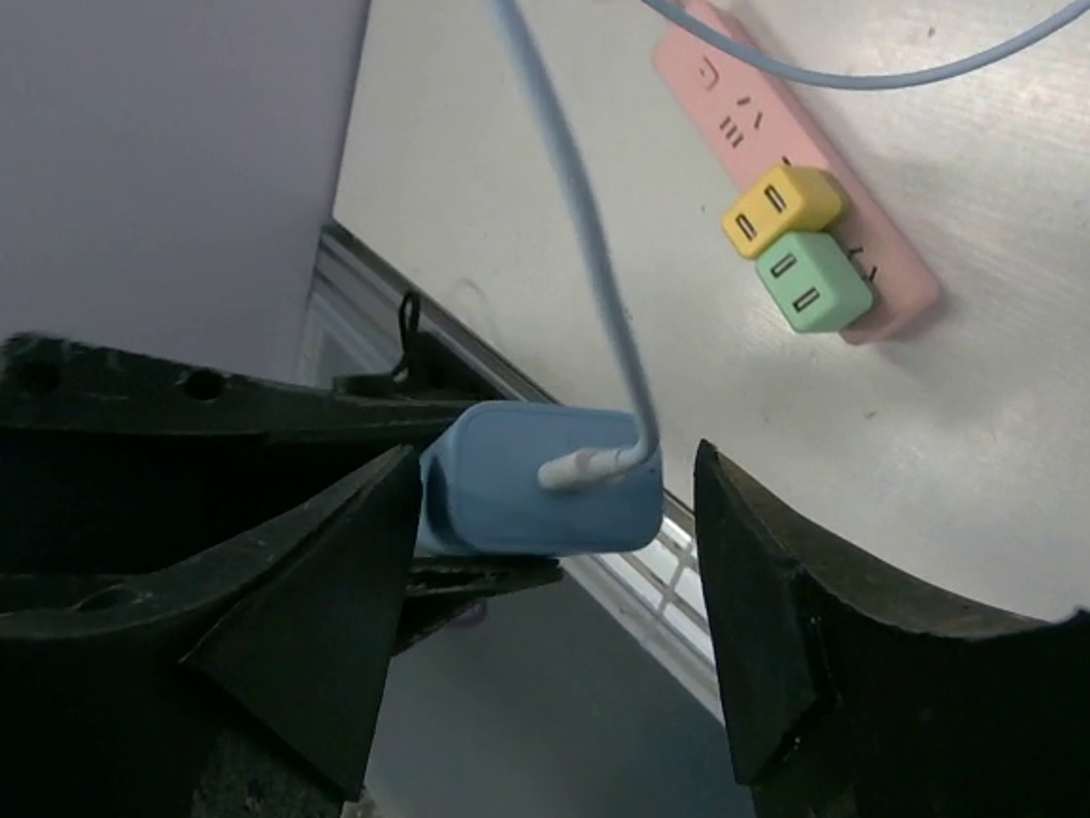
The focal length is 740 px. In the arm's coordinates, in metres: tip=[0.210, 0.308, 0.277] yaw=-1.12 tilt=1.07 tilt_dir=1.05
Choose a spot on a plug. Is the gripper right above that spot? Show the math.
Plug: pixel (486, 505)
Spot straight below the gripper: (995, 385)
Error right in the picture ≈ 0.000 m
Error up in the picture ≈ -0.005 m
Picture right, in the arm's axes = (cos(yaw), sin(yaw)) = (cos(-1.12), sin(-1.12)) = (0.436, -0.900)
Picture up, in the arm's axes = (-sin(yaw), cos(yaw)) = (0.900, 0.436)
Move = error right · picture right + error up · picture up = 0.000 · (0.436, -0.900) + (-0.005) · (0.900, 0.436) = (-0.005, -0.002) m
New position = tip + move = (0.210, 0.308) + (-0.005, -0.002) = (0.205, 0.306) m
Distance to move = √((-0.005)² + (-0.002)²) = 0.005 m
Lined up (within 0.02 m)? 0.005 < 0.02, so yes
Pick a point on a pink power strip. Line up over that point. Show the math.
Pink power strip: pixel (750, 119)
Spot straight below the gripper: (995, 385)
Error right in the picture ≈ -0.107 m
Error up in the picture ≈ 0.130 m
Picture right, in the arm's axes = (cos(yaw), sin(yaw)) = (cos(-1.12), sin(-1.12)) = (0.436, -0.900)
Picture up, in the arm's axes = (-sin(yaw), cos(yaw)) = (0.900, 0.436)
Move = error right · picture right + error up · picture up = -0.107 · (0.436, -0.900) + 0.130 · (0.900, 0.436) = (0.070, 0.153) m
New position = tip + move = (0.210, 0.308) + (0.070, 0.153) = (0.280, 0.461) m
Distance to move = √(0.070² + 0.153²) = 0.168 m
Lined up before the move (within 0.02 m)? 0.168 ≥ 0.02, so no
